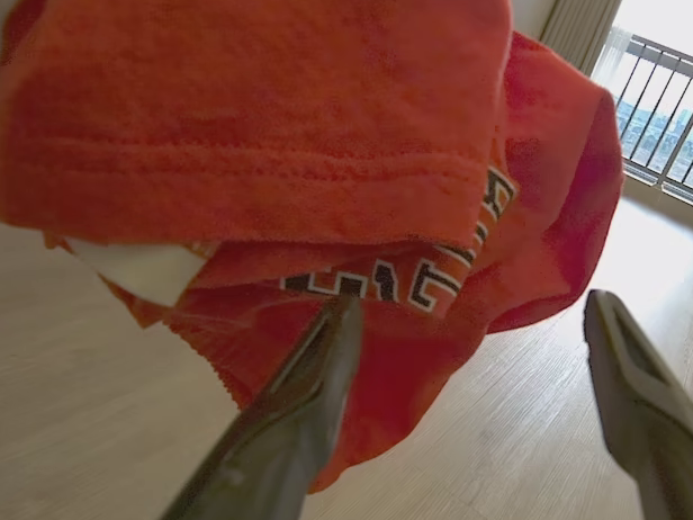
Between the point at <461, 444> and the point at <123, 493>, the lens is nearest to the point at <123, 493>.
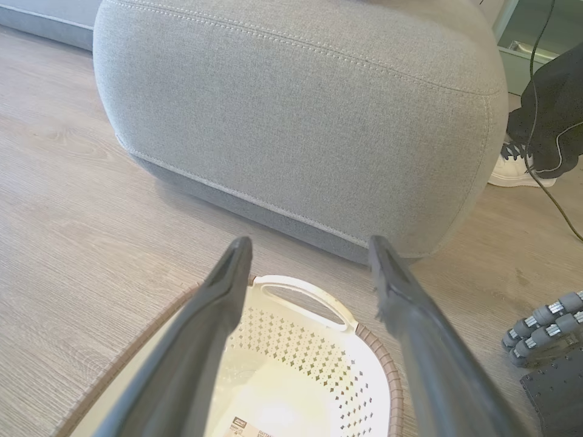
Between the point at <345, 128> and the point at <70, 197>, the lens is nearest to the point at <345, 128>.
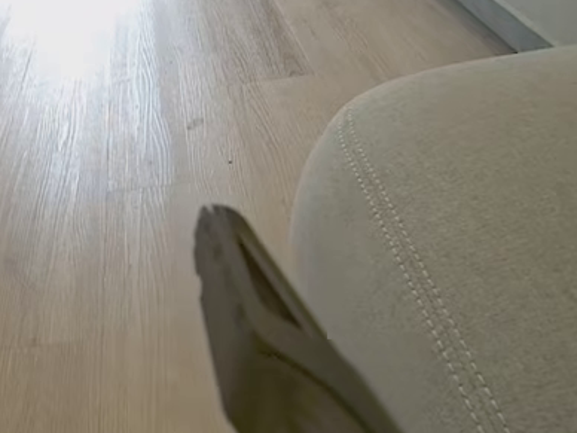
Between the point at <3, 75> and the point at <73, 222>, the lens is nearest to the point at <73, 222>.
